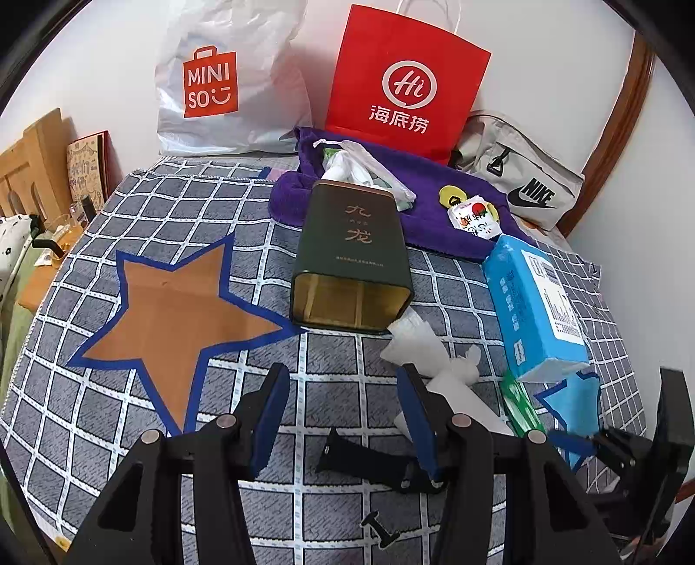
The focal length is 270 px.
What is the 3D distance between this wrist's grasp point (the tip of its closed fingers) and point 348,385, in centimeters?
5.7

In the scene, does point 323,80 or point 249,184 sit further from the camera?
point 323,80

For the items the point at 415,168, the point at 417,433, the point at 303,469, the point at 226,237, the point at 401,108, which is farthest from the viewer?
the point at 415,168

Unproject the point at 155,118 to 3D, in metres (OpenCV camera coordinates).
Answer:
(-0.415, -0.406, 0.373)

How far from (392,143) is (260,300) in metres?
0.347

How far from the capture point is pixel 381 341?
0.210 metres

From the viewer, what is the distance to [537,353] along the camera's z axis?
0.184 m

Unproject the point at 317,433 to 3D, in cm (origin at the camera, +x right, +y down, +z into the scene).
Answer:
(-1.7, 8.4, 15.6)

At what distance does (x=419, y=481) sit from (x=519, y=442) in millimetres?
110

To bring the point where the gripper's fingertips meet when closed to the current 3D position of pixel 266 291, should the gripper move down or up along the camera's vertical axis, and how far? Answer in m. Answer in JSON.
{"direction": "up", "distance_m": 0.043}

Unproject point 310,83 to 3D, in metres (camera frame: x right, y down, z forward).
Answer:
(-0.056, -0.373, 0.342)

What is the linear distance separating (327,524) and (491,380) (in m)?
0.179

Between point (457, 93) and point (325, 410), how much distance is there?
462mm

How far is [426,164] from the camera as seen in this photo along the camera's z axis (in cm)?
39.4

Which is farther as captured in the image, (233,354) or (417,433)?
(233,354)

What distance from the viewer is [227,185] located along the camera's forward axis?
11.42 inches

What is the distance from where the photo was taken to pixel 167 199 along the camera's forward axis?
0.837 ft

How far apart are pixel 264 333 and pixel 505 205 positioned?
421 millimetres

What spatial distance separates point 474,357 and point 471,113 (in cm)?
45.2

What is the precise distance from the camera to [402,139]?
1.230ft

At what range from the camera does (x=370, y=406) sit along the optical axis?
0.575 feet

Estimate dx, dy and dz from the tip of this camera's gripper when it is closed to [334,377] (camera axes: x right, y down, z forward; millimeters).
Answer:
(-6, 18, 53)

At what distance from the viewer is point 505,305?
244 mm

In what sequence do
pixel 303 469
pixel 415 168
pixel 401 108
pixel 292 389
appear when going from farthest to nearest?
1. pixel 415 168
2. pixel 401 108
3. pixel 292 389
4. pixel 303 469

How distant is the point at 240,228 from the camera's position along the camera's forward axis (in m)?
0.252

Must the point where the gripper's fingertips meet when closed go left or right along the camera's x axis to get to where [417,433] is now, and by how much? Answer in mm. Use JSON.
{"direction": "right", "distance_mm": 26}

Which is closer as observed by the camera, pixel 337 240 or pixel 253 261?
pixel 337 240
